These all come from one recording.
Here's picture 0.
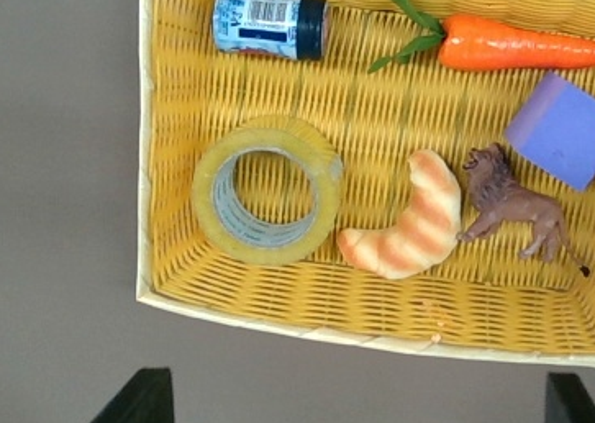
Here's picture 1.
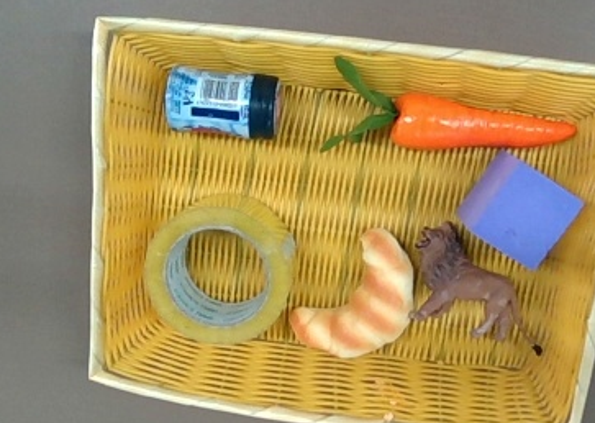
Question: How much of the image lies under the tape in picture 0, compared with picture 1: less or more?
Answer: More.

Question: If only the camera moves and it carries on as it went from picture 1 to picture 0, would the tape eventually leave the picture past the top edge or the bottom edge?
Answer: The top edge.

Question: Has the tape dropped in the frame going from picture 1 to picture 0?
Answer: No.

